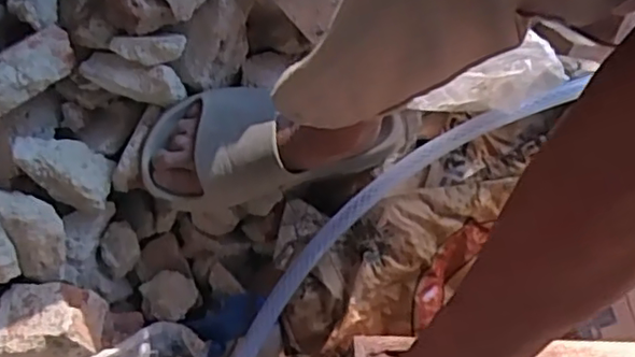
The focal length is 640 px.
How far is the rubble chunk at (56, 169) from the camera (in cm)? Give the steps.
Edges: (11, 147), (110, 188)
Physical span ≈ 10.8 cm
Apparent span = sqrt((110 - 11)^2 + (188 - 147)^2) = 107 px
Distance = focal length * physical span / apparent span = 640 * 10.8 / 107 = 64.6 cm
